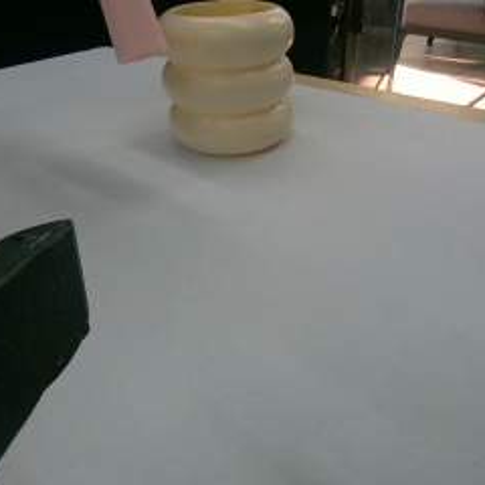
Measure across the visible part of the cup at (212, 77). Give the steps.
True size ~ 9.8 cm
Edge pixels: (162, 77), (294, 77)
Size in pixels = 294 - 162 = 132 px
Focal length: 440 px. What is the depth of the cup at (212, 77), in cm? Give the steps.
Depth = focal length * true size / size in pixels = 440 * 9.8 / 132 = 32.7 cm
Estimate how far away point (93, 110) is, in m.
0.446
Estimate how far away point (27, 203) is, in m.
0.294
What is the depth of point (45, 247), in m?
0.076
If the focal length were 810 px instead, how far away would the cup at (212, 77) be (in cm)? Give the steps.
Depth = focal length * true size / size in pixels = 810 * 9.8 / 132 = 60.1 cm
